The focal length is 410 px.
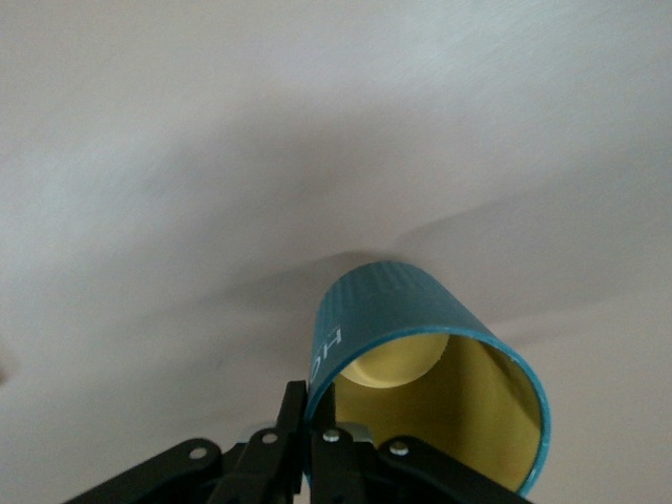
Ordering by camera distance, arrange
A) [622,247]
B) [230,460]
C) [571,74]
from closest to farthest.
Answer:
1. [230,460]
2. [571,74]
3. [622,247]

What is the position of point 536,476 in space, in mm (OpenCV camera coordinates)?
(67, 75, 136)

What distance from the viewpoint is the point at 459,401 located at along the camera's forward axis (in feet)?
0.63

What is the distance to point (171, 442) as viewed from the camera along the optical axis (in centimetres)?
32.0

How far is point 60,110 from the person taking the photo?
0.23 meters

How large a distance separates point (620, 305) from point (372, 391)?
162mm

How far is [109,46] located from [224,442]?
11.00 inches

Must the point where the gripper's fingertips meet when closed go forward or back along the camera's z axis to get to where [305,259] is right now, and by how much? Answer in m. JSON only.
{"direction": "forward", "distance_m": 0.091}

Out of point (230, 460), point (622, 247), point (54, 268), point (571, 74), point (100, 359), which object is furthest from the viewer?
point (100, 359)

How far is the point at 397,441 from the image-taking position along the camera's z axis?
11.1 cm

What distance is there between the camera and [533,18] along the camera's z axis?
197 mm

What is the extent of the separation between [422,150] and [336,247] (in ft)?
0.25

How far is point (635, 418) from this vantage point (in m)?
0.28

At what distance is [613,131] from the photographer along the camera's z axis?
212mm

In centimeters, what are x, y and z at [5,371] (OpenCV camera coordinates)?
(-25.6, 9.0, 31.0)

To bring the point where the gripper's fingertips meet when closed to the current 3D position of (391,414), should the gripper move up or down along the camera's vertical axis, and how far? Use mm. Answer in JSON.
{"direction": "down", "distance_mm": 22}

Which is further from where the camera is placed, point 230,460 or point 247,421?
point 247,421

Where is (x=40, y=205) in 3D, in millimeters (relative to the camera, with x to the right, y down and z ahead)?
(-191, -31, 258)

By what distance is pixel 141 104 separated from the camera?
0.752ft

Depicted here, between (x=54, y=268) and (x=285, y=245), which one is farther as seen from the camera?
(x=54, y=268)

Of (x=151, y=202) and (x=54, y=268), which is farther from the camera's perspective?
(x=54, y=268)

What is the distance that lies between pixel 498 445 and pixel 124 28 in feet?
0.89

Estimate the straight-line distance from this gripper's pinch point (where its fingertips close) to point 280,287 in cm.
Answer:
11.0

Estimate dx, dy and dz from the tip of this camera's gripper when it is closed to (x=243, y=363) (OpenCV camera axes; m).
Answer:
(-0.057, 0.018, 0.124)

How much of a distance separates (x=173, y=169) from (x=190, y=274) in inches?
2.69

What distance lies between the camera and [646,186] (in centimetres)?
22.1

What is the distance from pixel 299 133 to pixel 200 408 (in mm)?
218
